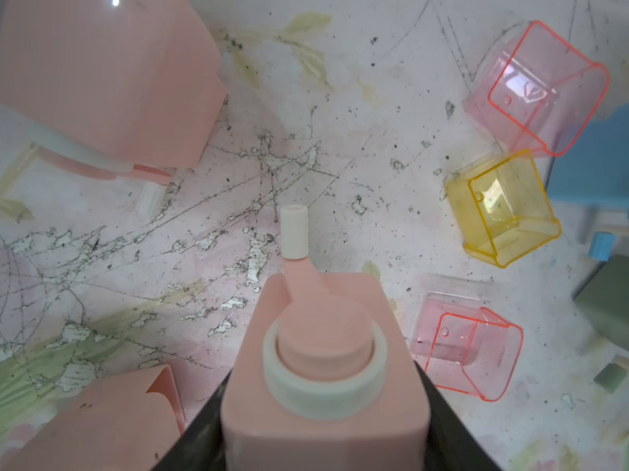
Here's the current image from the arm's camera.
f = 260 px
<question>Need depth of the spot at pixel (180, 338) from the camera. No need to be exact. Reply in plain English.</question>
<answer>Depth: 8 inches.</answer>
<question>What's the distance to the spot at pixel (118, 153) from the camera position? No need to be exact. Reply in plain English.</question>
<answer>Estimated at 4 inches.</answer>
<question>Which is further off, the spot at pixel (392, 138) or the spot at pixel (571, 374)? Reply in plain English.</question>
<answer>The spot at pixel (571, 374), it's more distant.</answer>
